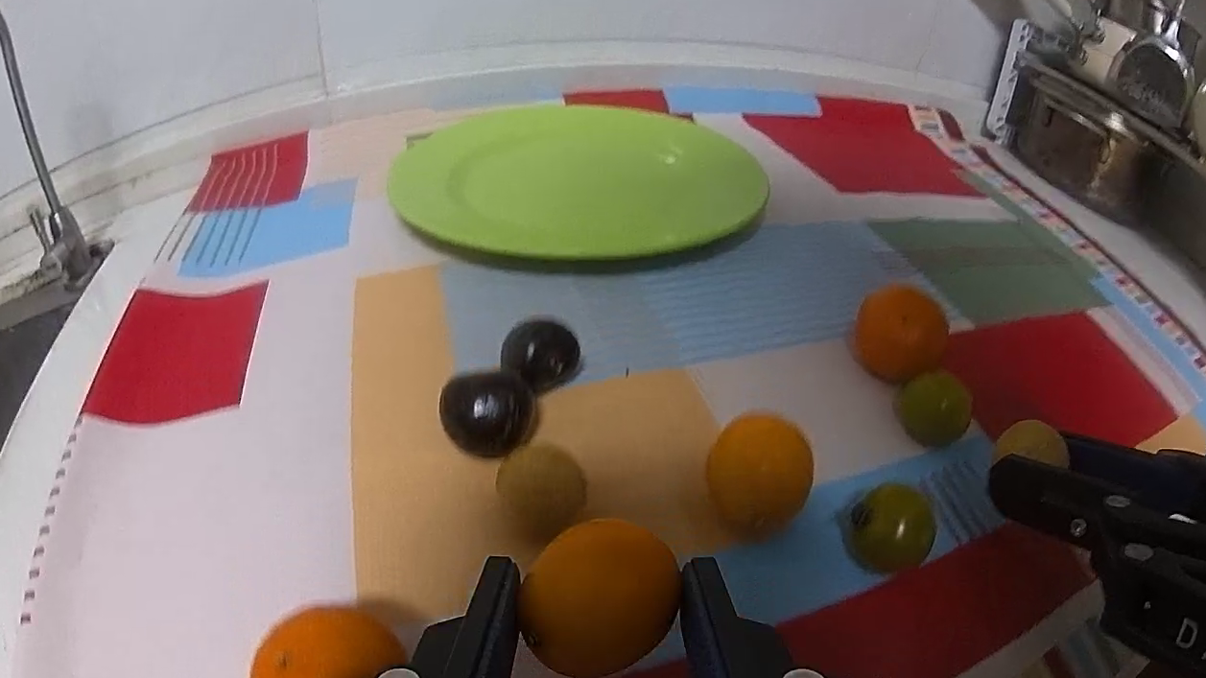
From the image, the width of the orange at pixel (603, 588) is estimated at thirty-three millimetres.
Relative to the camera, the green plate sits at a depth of three hundred twenty-nine millimetres.
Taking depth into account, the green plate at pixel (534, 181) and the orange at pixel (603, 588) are two hundred eighty-six millimetres apart.
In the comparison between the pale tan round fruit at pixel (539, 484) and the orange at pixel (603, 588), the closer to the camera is the orange.
